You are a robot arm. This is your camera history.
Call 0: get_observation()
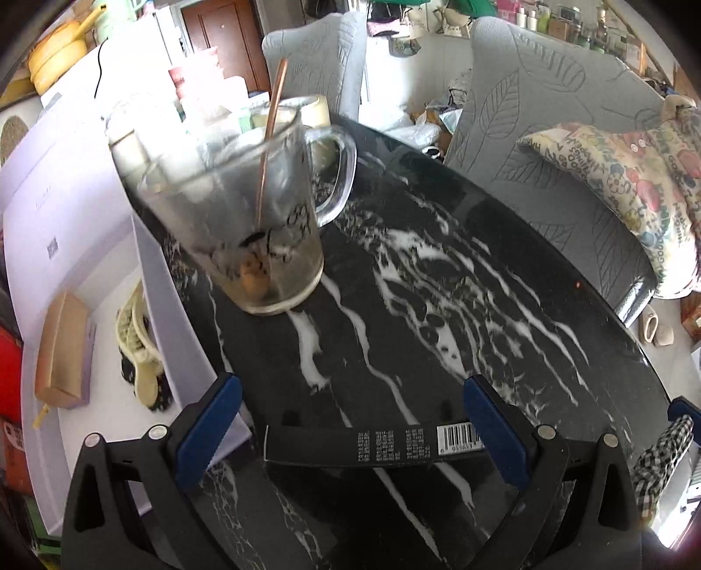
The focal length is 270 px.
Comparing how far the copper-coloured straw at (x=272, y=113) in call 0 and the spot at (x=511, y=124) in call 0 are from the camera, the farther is the spot at (x=511, y=124) in call 0.
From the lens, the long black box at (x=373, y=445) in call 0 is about 10.1 centimeters away.
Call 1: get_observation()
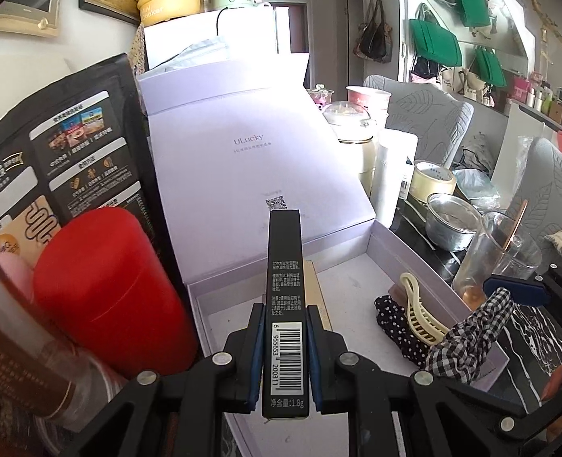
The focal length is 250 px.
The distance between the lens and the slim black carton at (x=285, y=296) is 11.1 centimeters.
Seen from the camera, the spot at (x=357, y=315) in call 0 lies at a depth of 16.4 centimeters.
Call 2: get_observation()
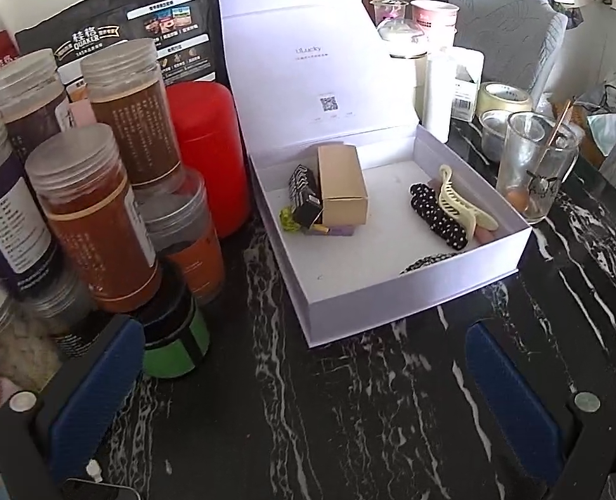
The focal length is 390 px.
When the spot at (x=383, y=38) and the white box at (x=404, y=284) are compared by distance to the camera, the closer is the white box at (x=404, y=284).
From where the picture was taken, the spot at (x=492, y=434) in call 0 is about 7.6 centimeters away.
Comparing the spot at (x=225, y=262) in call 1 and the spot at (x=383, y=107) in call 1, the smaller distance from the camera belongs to the spot at (x=225, y=262) in call 1.
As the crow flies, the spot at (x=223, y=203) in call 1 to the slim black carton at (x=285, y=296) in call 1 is 15.6 centimeters.
